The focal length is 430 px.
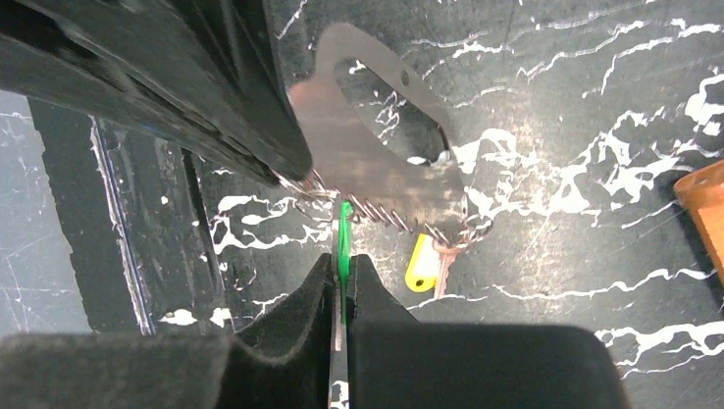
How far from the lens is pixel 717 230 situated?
8.43 inches

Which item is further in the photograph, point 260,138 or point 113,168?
point 113,168

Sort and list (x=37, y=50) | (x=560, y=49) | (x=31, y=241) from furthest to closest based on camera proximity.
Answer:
(x=31, y=241), (x=560, y=49), (x=37, y=50)

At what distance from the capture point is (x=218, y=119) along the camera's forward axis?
0.349ft

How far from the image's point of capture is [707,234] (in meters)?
0.22

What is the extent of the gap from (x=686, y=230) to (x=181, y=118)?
0.27 metres

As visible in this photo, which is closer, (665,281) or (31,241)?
(665,281)

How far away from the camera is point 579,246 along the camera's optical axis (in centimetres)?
25.4

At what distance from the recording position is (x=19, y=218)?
1.128ft

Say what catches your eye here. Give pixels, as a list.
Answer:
- keyring [382, 183]
- green key [342, 230]

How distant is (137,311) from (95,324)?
0.149ft

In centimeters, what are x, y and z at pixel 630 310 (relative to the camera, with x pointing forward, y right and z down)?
(25.2, 16.2, 6.4)

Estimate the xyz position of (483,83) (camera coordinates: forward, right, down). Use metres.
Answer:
(0.255, 0.073, -0.072)

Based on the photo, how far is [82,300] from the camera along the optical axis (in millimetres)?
340

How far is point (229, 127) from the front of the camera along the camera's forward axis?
11.0 centimetres

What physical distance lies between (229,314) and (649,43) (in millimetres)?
320

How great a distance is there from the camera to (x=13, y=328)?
36.0 cm

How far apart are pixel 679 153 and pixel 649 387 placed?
0.468ft
